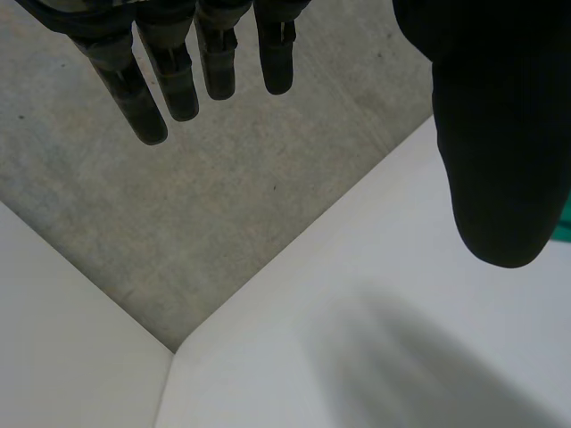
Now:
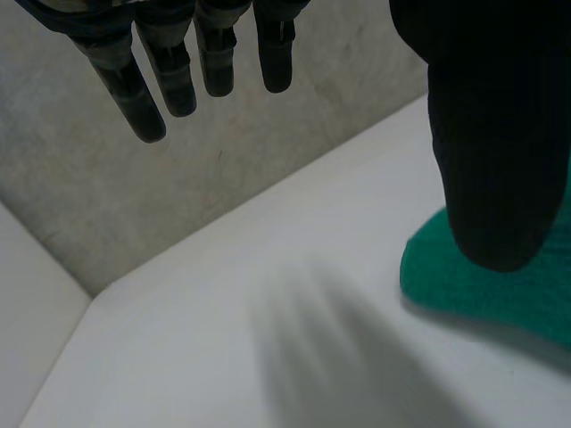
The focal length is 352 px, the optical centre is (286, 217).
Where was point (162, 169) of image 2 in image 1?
[222, 210]
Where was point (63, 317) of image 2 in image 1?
[153, 375]
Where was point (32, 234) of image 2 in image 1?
[110, 297]
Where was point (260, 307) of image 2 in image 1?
[373, 321]
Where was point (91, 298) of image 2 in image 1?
[173, 352]
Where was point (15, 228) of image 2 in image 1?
[95, 293]
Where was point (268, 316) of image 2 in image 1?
[388, 329]
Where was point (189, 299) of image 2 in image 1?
[283, 331]
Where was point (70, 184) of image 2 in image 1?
[138, 241]
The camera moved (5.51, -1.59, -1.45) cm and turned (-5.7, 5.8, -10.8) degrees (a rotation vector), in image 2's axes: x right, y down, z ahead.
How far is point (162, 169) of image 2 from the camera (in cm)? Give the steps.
Same point in image 1: (222, 210)
Lens distortion: small
With the camera's turn undone = (222, 210) rotated by (5.7, -5.8, 10.8) degrees = (190, 159)
Shift in x = 190 - 162 = 28 px
Pixels from centre = 190 - 286 = -96 px
Depth = (focal length * move right - pixels from centre * move ahead) / shift = (352 * 5.51 - (-96) * (-1.45)) / 28 = (1939.52 - 139.2) / 28 = 1800.32 / 28 = 64.3 cm
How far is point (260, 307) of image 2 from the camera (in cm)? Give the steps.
Same point in image 1: (373, 321)
Lens distortion: small
With the camera's turn undone = (373, 321) rotated by (5.7, -5.8, 10.8) degrees = (318, 293)
Shift in x = 318 - 260 = 58 px
Pixels from centre = 318 - 286 = 32 px
Depth = (focal length * move right - pixels from centre * move ahead) / shift = (352 * 5.51 - 32 * (-1.45)) / 58 = (1939.52 - (-46.4)) / 58 = 1985.92 / 58 = 34.2 cm
